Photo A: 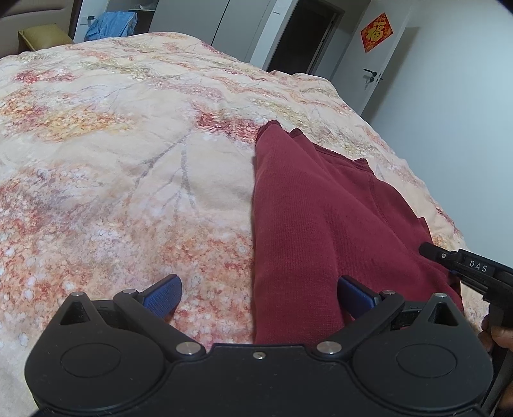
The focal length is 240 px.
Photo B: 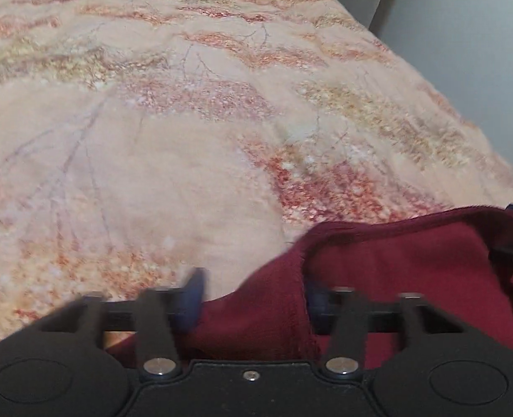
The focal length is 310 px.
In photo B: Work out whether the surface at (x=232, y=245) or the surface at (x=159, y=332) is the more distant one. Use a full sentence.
In terms of distance to the camera, between the surface at (x=232, y=245) and the surface at (x=159, y=332) the larger belongs to the surface at (x=232, y=245).
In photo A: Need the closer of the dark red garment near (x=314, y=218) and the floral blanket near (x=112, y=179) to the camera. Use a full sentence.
In the comparison between the dark red garment near (x=314, y=218) and the floral blanket near (x=112, y=179), the closer to the camera is the dark red garment.
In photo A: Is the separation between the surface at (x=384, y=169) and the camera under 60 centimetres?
yes
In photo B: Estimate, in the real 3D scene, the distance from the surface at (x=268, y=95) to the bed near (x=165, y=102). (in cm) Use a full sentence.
The surface at (x=268, y=95) and the bed near (x=165, y=102) are 13.6 centimetres apart.
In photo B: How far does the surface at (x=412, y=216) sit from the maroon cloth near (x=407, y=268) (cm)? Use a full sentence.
Taking depth into account, the maroon cloth near (x=407, y=268) and the surface at (x=412, y=216) are 8.4 centimetres apart.
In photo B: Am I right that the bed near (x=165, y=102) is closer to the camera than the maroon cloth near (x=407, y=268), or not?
no
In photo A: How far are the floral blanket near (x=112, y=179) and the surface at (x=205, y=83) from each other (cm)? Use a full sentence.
The straight-line distance between the floral blanket near (x=112, y=179) and the surface at (x=205, y=83) is 43.9 centimetres.
